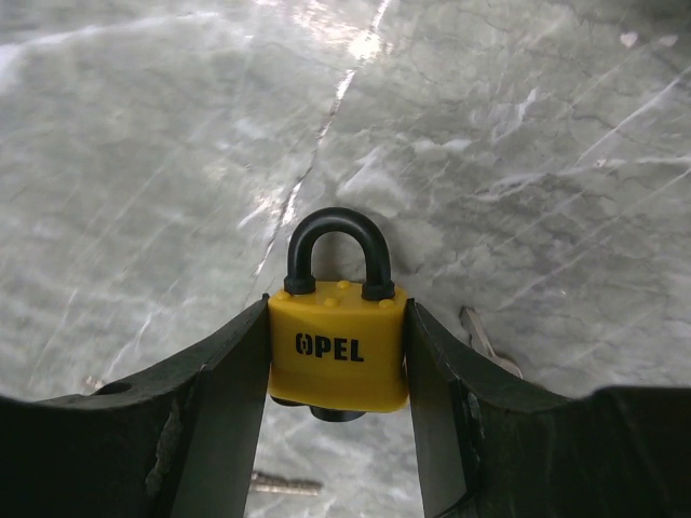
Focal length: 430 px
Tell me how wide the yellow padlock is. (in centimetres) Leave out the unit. 4.2
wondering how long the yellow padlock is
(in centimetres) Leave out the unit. 6.3
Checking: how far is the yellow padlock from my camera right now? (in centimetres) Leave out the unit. 12.9
